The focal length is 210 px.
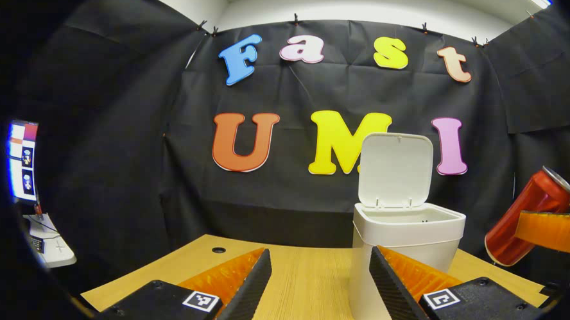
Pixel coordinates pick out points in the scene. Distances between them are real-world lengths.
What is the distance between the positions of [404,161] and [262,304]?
0.515 meters

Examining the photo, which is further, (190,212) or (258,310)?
(190,212)

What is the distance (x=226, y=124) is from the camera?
0.877 metres

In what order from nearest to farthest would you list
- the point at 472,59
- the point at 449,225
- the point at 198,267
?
the point at 449,225, the point at 198,267, the point at 472,59

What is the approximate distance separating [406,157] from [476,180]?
593 millimetres

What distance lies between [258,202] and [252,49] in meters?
0.849

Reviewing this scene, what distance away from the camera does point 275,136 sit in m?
0.843

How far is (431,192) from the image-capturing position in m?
0.708

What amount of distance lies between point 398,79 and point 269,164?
736 millimetres

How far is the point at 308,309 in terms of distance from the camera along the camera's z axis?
1.127 feet

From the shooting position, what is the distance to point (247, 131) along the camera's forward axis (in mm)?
862

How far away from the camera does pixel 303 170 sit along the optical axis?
806mm

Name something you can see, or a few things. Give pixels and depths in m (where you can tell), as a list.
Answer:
- wooden desk [305, 315]: 0.318 m
- can [516, 228]
- monitor [22, 161]
- white desktop bin [404, 239]: 0.233 m

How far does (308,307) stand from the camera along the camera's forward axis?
0.351 m

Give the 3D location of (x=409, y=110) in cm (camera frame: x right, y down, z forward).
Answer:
(54.3, -25.9, 76.4)

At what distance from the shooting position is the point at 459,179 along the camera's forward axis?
2.203 ft

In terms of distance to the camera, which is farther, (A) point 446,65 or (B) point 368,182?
(A) point 446,65

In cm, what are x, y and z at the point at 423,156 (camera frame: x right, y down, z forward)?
(33.3, -1.3, 41.4)
